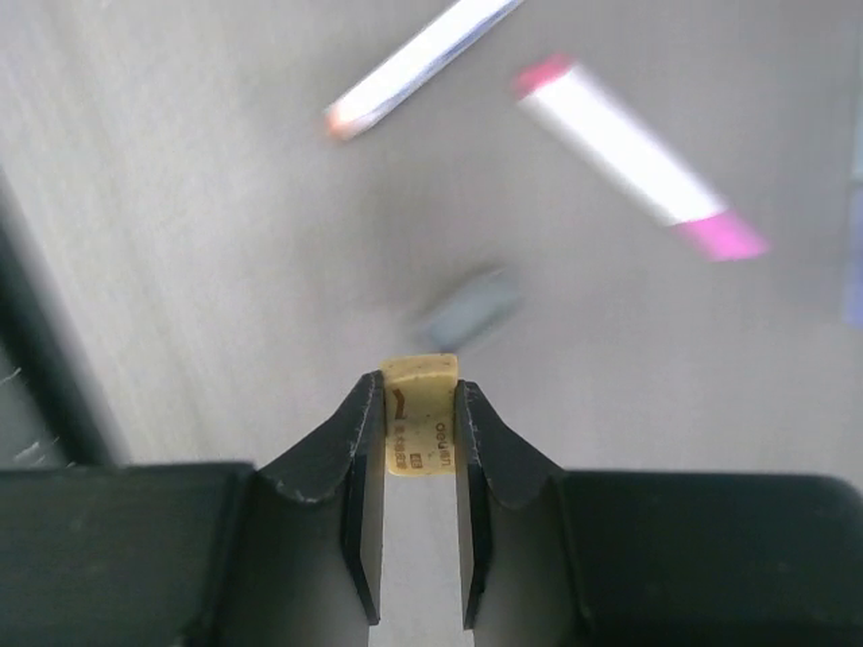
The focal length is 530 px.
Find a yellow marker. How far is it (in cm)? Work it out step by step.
Location: (421, 380)
Endpoints: (419, 356), (419, 475)
Size in the image = 475 - 356 = 119 px
Real size: about 3.2 cm
Distance from the camera = focal length * real size / size in the image = 530 * 3.2 / 119 = 14.3 cm
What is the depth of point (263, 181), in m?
0.20
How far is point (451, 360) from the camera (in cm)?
14.0
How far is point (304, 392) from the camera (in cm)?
22.8
